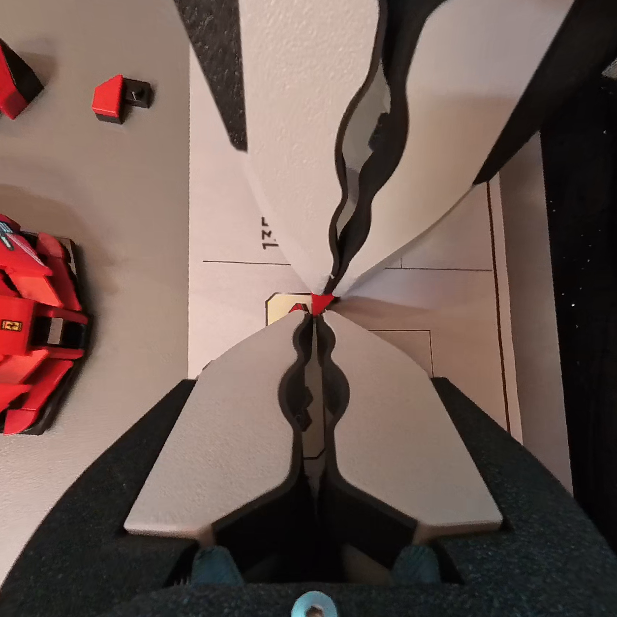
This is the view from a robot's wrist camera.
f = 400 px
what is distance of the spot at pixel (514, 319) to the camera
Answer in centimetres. 16.2cm
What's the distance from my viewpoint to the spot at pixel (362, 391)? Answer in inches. 3.6in
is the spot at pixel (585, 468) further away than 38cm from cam nope
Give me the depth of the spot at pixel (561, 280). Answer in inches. 7.0in
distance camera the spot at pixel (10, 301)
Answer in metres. 0.113m
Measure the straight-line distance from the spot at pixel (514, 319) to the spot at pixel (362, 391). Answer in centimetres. 10.3cm
